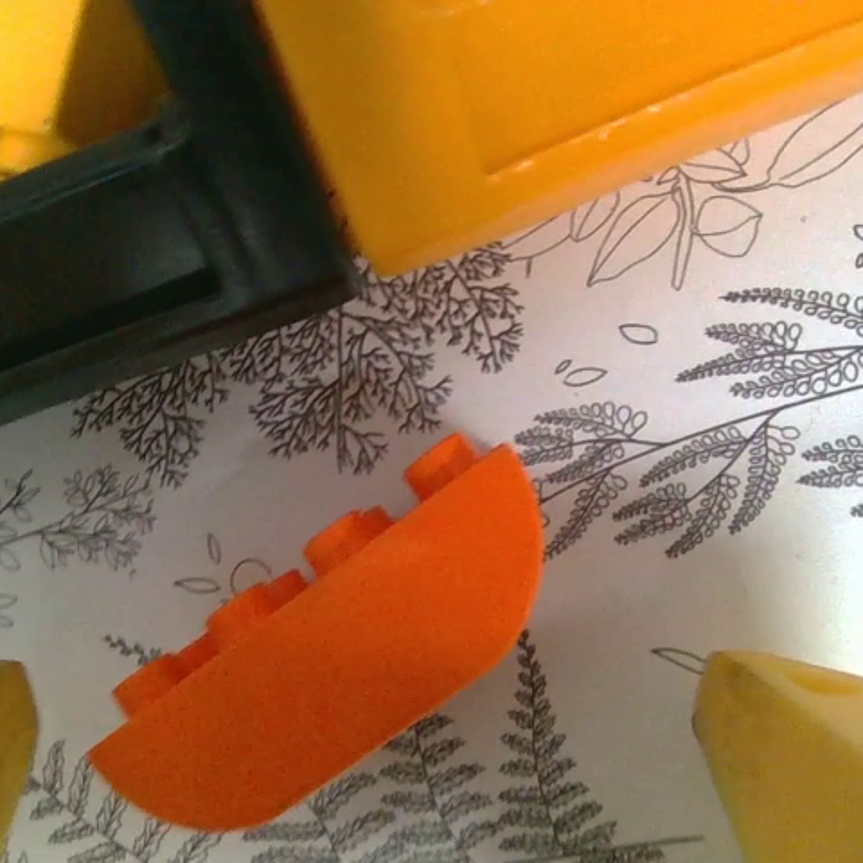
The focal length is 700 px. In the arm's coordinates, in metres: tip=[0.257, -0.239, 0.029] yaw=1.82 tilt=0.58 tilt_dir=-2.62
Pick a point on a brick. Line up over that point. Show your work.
Brick: at (337, 675)
Spot straight below the gripper: (364, 688)
Error right in the picture ≈ -0.001 m
Error up in the picture ≈ 0.005 m
Picture right, in the arm's axes = (cos(yaw), sin(yaw)) = (cos(1.82), sin(1.82)) = (-0.247, 0.969)
Picture up, in the arm's axes = (-sin(yaw), cos(yaw)) = (-0.969, -0.247)
Move = error right × picture right + error up × picture up = -0.001 × (-0.247, 0.969) + 0.005 × (-0.969, -0.247) = (-0.005, -0.002) m
New position = tip + move = (0.257, -0.239) + (-0.005, -0.002) = (0.252, -0.241) m
Length of the move = √((-0.005)² + (-0.002)²) = 0.005 m
Already lined up (within 0.02 m)? 0.005 < 0.02, so yes
